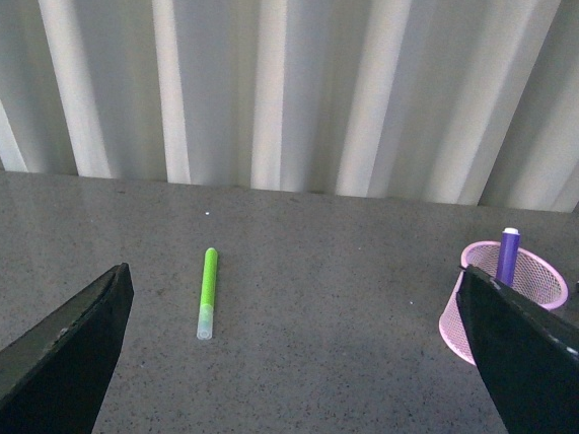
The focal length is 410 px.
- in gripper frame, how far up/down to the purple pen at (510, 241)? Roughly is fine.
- Down 17 centimetres
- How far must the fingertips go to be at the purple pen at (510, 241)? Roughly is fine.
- Approximately 39 centimetres
